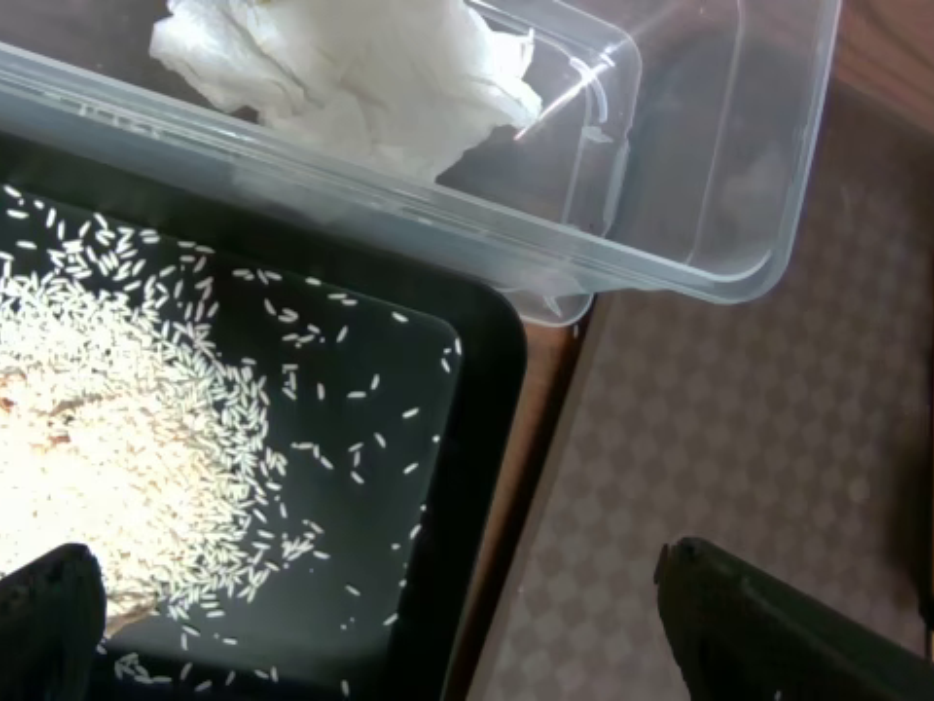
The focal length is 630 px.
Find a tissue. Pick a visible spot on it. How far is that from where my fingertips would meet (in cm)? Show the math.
Where the fingertips would meet: pixel (369, 576), depth ≈ 9.5 cm
Tissue: pixel (382, 78), depth ≈ 23.5 cm
Ahead = object depth - fingertip depth = 23.5 - 9.5 = 14.0 cm
Right of the fingertips ≈ 0.3 cm
Down from the fingertips ≈ -13.6 cm
Total distance = √(ahead² + right² + down²) = √(14.0² + 0.3² + (-13.6)²) = 19.5 cm
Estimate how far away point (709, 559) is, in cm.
8.0
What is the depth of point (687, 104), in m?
0.238
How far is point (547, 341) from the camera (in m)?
0.278
